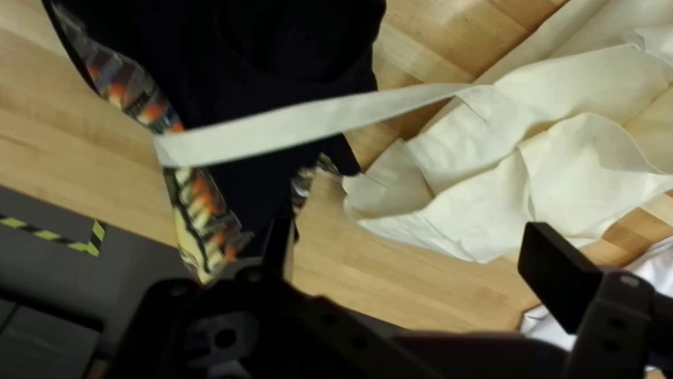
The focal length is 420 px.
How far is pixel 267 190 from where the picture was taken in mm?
325

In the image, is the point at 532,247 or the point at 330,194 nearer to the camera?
the point at 532,247

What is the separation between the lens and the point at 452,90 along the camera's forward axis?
307 mm

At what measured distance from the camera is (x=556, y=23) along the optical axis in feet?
1.121

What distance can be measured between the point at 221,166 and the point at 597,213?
34.9cm

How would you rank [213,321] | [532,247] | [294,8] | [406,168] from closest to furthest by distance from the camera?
1. [213,321]
2. [532,247]
3. [294,8]
4. [406,168]

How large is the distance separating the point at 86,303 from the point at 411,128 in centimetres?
207.9

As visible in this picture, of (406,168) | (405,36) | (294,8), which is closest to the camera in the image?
(294,8)

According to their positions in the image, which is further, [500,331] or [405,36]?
[500,331]

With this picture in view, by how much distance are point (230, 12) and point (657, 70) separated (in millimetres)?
313

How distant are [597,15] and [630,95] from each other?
7.0 centimetres

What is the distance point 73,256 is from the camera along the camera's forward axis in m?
1.774

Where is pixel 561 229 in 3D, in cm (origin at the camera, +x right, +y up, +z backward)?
(22.0, -3.9, -41.0)

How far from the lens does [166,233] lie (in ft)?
1.525

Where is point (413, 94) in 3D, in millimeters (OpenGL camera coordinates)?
(57, 70, -309)

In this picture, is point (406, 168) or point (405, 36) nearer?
point (405, 36)

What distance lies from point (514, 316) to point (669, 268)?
0.188m

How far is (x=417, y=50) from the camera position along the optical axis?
0.354m

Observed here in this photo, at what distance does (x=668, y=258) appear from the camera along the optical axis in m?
0.481

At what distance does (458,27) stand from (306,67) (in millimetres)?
145

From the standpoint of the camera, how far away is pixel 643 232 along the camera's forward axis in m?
0.481

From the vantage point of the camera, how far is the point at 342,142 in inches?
12.35

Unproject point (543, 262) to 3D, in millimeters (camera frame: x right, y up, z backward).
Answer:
(72, -25, -146)
